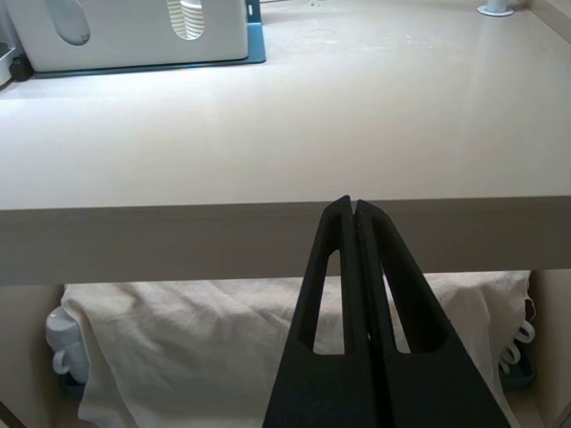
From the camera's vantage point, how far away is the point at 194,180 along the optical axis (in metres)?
0.421

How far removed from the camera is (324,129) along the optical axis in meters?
0.482

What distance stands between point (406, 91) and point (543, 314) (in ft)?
1.436

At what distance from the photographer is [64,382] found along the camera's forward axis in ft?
2.606

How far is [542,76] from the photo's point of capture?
1.847ft

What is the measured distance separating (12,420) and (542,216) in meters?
0.735

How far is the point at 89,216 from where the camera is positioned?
0.403m

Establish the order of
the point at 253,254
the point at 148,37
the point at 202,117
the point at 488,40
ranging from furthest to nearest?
the point at 488,40 > the point at 148,37 > the point at 202,117 > the point at 253,254

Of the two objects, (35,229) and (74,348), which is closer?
(35,229)

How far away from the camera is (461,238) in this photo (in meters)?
0.413

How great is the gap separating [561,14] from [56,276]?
2.468ft

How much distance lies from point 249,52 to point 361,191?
0.338 metres

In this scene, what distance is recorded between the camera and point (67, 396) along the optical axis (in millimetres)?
790

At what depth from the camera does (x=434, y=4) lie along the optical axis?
2.616ft

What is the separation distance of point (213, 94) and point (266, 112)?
0.081 meters

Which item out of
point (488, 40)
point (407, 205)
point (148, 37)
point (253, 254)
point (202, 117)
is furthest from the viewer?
point (488, 40)

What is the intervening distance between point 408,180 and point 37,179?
1.086 feet

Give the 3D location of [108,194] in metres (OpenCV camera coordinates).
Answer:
(-0.152, -0.017, 0.411)

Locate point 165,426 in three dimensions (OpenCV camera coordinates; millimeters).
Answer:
(-194, 342, 748)

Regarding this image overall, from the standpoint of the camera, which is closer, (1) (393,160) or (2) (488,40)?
(1) (393,160)

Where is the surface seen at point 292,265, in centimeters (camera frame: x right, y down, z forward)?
(0.6, 4.9, 44.0)

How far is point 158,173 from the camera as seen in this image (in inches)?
17.00

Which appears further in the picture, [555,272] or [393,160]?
[555,272]
